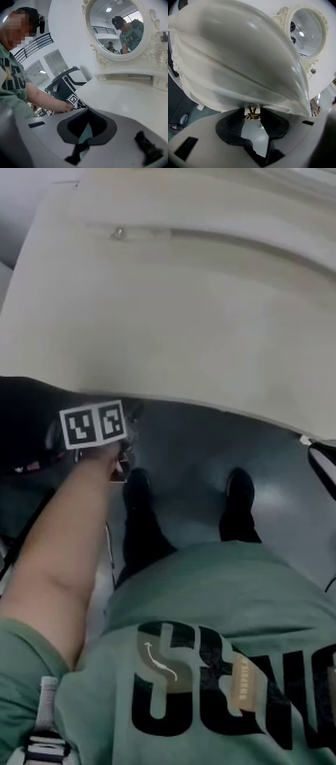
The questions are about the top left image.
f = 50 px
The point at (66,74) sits 761 millimetres from the camera.
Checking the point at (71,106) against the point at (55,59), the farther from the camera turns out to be the point at (55,59).
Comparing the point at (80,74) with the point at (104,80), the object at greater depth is the point at (80,74).
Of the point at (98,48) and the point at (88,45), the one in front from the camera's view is the point at (98,48).
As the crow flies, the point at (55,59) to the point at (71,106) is 3685 millimetres.
